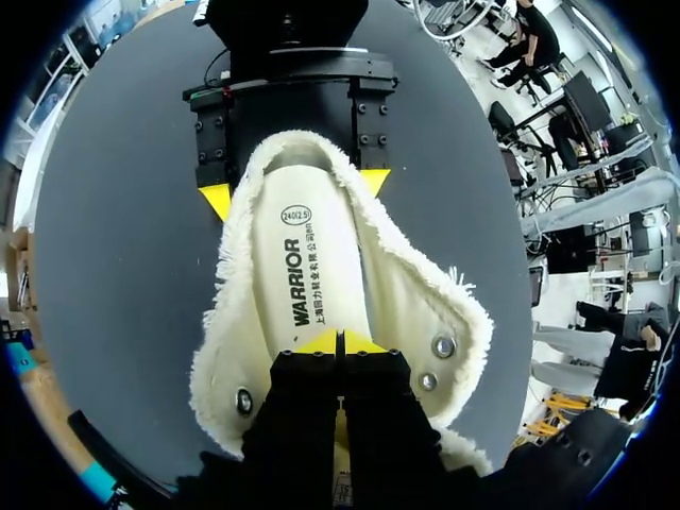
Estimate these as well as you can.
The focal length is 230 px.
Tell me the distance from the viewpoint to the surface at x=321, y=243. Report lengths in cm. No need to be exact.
12 cm.
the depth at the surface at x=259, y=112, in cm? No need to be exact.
The surface at x=259, y=112 sits about 16 cm away.
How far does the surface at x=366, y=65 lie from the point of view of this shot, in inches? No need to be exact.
4 in, roughly.
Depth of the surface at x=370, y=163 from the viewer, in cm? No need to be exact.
The camera is 13 cm from the surface at x=370, y=163.
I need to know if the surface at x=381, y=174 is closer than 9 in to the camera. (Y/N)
Y
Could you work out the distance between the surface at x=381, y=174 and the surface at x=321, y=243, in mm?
roughly 56 mm
